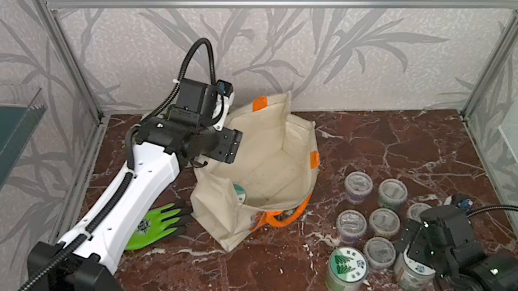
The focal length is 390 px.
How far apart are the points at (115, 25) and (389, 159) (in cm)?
83.6
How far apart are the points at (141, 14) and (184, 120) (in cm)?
52.2
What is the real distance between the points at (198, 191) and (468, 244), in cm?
53.7
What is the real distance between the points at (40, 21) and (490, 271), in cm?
109.1
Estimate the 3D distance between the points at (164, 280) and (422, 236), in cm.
56.5
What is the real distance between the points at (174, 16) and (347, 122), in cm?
59.6
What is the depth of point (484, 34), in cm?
106.9
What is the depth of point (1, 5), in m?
0.849
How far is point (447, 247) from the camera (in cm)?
60.6
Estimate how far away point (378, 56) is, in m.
1.125
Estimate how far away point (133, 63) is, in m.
1.132
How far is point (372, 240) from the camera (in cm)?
89.3
